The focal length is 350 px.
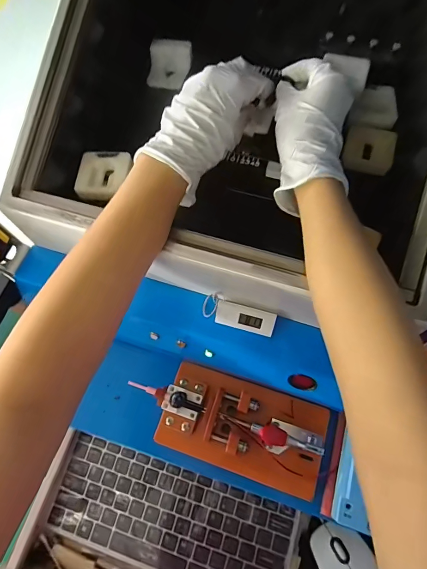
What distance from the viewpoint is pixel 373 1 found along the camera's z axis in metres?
0.43

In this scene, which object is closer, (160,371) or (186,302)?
(186,302)

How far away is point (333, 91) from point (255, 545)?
463 mm

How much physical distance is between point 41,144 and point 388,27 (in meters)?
0.43

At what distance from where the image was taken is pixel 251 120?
0.37 meters

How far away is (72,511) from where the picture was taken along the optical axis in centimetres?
41.5

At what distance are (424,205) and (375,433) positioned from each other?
183 mm

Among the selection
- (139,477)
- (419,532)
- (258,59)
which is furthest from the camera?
(258,59)

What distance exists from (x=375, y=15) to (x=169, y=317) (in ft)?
1.47

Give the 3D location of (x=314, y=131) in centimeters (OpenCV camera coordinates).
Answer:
(8.3, -12.6, 29.0)

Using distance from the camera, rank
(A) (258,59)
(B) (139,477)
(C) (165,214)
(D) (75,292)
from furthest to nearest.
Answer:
(A) (258,59)
(B) (139,477)
(C) (165,214)
(D) (75,292)

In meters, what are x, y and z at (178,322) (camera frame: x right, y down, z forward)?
(-0.036, 0.038, 0.360)

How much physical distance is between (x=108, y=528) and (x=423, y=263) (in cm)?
43.3

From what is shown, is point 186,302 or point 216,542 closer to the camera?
point 186,302

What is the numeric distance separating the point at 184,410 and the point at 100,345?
0.13 m

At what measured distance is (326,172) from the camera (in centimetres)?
27.3

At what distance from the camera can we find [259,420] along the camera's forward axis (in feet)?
1.20

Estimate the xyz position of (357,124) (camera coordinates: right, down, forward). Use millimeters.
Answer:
(152, -169, 373)

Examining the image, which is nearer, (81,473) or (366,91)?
(366,91)

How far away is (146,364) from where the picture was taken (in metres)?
0.40

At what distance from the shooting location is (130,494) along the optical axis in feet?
1.36

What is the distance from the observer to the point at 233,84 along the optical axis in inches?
11.42

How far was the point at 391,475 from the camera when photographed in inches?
7.48
